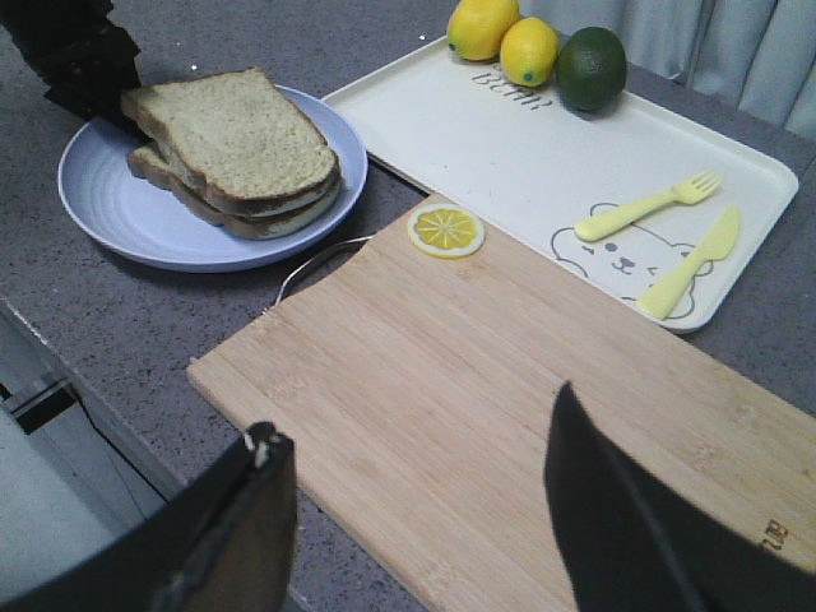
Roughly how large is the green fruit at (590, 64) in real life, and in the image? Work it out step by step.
True size ≈ 7.7 cm
Edge pixels: (590, 27), (590, 110)
Apparent size = 110 − 27 = 83 px
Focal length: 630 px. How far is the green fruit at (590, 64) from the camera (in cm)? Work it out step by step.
Depth = focal length × true size / apparent size = 630 × 7.7 / 83 = 58.4 cm
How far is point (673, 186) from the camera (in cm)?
54.3
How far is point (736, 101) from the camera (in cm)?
66.6
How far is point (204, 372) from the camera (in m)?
0.372
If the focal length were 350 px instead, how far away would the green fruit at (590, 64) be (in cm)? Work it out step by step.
Depth = focal length × true size / apparent size = 350 × 7.7 / 83 = 32.5 cm
